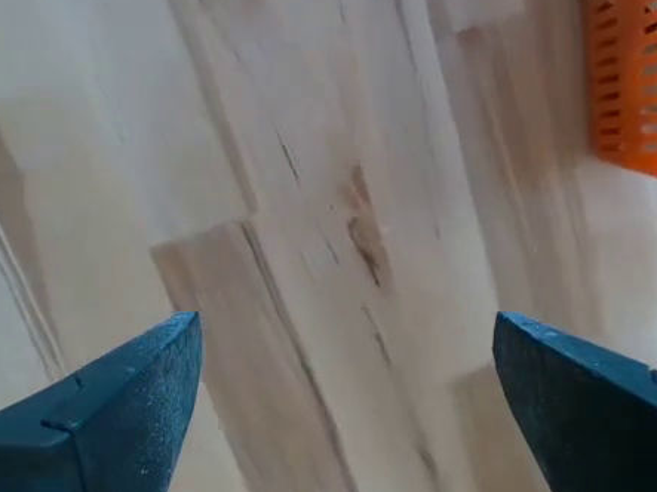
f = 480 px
From the viewpoint of this photo, the surface at (613, 486) is 2.9 inches away.
The camera depth at the surface at (52, 457) is 2.1 inches.
The vector from the surface at (206, 245) to the surface at (171, 70) has a length of 2.6 inches.
The surface at (206, 245) appears at a camera distance of 7.3 inches.
Measured from the camera, the surface at (516, 280) is 8.8 inches away.
The depth of the surface at (638, 37) is 7.2 inches.
The camera is separated from the surface at (190, 94) by 6.9 inches.
